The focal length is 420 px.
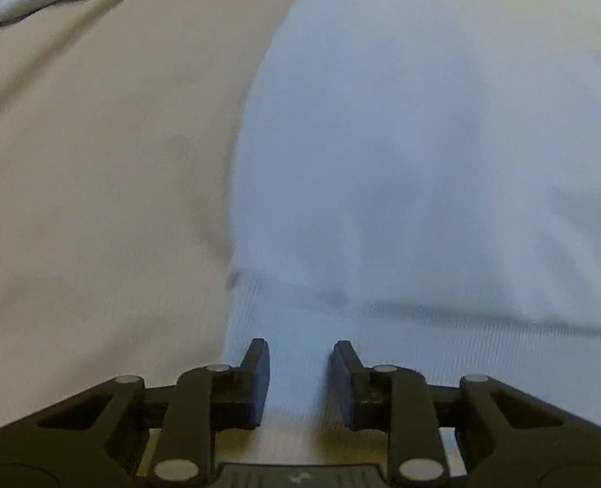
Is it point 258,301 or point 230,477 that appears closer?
point 230,477

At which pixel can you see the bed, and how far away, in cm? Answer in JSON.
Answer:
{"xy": [27, 184], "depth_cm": 19.0}

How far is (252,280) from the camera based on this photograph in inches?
6.85

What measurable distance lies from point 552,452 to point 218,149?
0.179m

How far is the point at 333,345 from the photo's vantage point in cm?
16.5

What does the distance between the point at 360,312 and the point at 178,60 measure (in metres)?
0.167

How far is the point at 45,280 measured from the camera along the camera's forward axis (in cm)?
17.6

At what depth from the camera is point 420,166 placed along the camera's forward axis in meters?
0.189

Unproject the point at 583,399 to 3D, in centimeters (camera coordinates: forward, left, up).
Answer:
(15.5, -13.6, -7.4)

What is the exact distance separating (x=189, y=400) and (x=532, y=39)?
28.7cm

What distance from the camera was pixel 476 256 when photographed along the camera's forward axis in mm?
177

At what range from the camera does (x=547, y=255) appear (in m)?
0.179

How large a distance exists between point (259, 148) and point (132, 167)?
0.064m

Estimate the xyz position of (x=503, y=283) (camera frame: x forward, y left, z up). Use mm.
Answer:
(173, -93, -17)

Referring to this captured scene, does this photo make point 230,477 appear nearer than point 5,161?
Yes

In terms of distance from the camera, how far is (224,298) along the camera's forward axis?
0.173m

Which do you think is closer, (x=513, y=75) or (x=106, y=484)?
(x=106, y=484)

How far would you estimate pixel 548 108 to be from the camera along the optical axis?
20.5 cm

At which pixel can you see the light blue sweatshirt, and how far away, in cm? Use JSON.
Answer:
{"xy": [476, 145], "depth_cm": 19.4}
